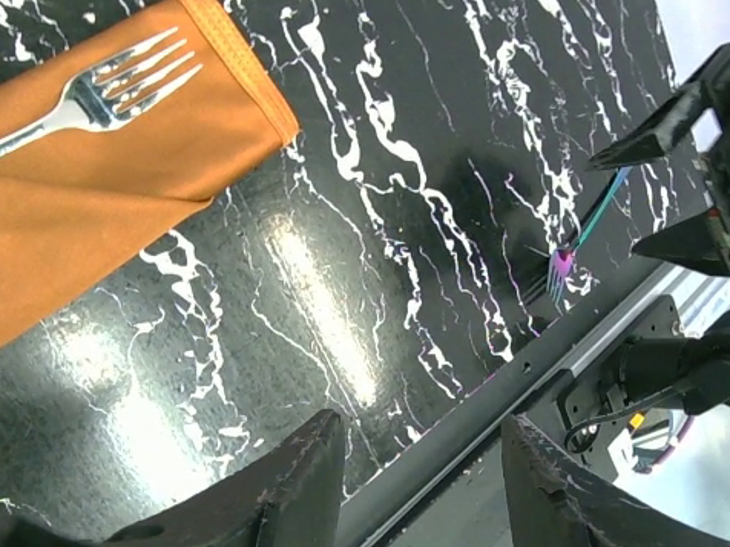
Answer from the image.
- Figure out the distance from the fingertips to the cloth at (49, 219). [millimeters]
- 207 millimetres
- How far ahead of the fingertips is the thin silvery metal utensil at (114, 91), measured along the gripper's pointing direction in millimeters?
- 189 millimetres
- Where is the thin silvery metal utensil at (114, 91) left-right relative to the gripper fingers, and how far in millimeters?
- 150 millimetres to the left
